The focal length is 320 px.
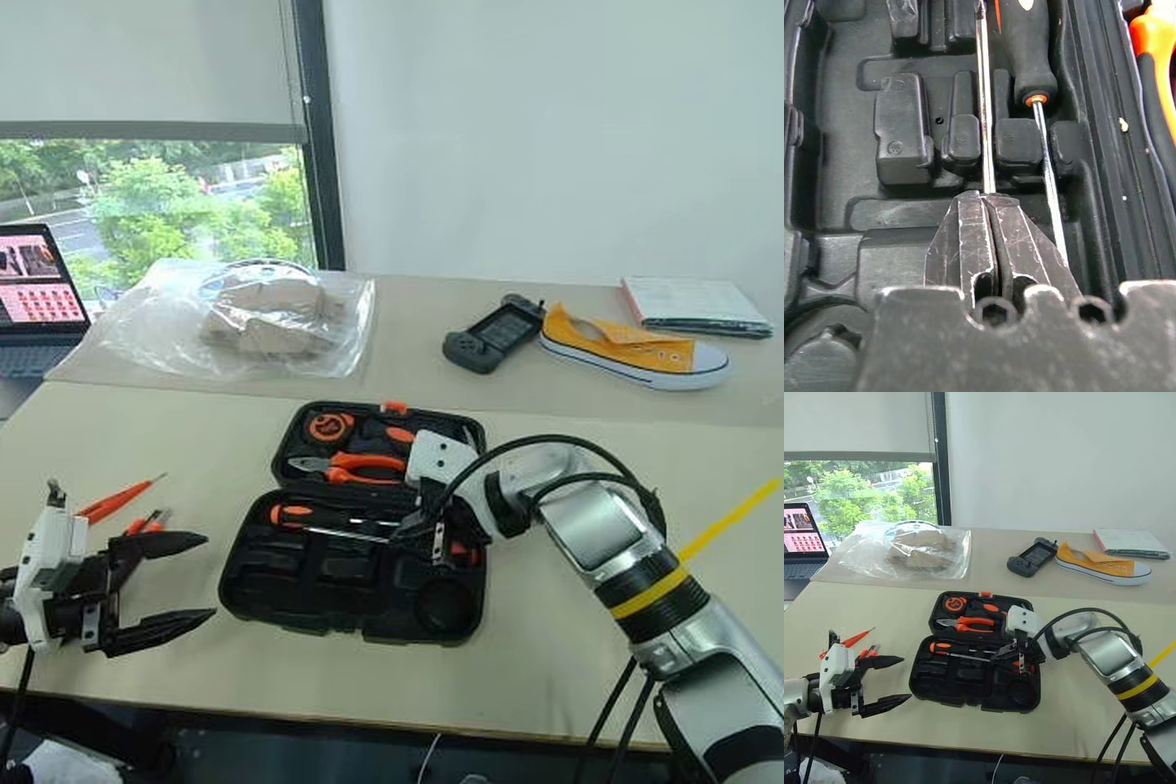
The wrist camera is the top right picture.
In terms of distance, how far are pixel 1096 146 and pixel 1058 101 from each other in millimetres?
29

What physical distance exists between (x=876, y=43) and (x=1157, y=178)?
0.471 ft

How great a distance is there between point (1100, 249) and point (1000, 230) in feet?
0.17

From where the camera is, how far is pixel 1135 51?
0.14m

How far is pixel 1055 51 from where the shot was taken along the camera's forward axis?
0.468 ft

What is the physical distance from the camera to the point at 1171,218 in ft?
0.36

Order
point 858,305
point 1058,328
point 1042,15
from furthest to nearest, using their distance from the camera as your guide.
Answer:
point 1042,15 > point 858,305 > point 1058,328

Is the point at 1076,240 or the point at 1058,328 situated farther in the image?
the point at 1076,240

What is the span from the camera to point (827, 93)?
15.2 centimetres

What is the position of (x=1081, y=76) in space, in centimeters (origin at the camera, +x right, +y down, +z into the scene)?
(4.1, -4.9, 13.4)

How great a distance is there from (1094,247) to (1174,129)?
55 millimetres

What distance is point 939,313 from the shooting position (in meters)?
0.05

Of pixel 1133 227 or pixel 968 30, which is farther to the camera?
pixel 968 30

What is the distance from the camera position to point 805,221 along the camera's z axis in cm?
12.1

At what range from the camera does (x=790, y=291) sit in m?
0.10

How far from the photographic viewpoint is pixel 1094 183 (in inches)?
4.70

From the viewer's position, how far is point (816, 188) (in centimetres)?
13.3

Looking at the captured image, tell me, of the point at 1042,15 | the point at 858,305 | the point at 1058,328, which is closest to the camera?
the point at 1058,328

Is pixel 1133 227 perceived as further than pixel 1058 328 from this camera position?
Yes

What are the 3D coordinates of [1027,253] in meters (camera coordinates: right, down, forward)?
(0.010, 0.012, 0.069)

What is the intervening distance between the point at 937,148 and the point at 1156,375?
0.353 feet

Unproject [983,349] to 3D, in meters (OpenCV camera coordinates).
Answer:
(0.000, 0.021, 0.043)

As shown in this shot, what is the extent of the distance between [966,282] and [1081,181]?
0.08m
